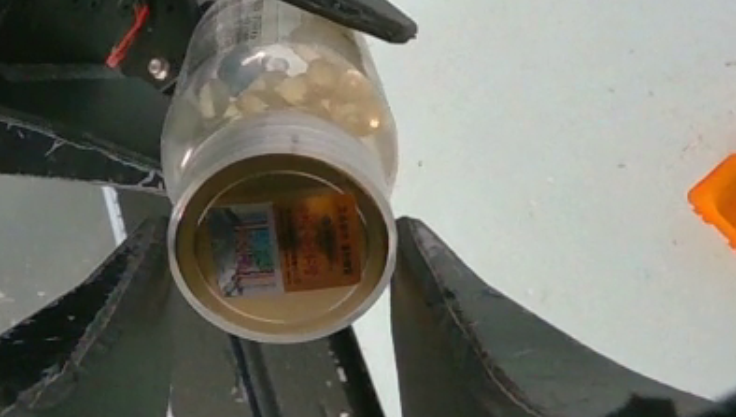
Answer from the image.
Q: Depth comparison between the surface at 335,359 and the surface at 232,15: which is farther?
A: The surface at 335,359
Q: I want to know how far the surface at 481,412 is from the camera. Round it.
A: ~0.07 m
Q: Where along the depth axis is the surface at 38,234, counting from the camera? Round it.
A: ~0.56 m
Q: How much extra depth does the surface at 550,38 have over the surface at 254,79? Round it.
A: ~0.24 m
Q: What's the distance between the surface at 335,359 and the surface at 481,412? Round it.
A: ~0.37 m
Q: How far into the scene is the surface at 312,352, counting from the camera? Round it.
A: ~0.44 m
